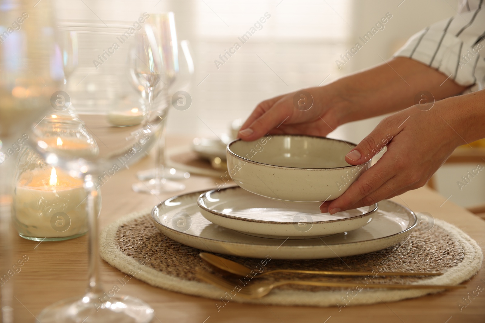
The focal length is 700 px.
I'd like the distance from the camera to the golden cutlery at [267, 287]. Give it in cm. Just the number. 57
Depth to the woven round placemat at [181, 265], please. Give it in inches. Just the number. 25
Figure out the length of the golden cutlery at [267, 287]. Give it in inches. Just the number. 9
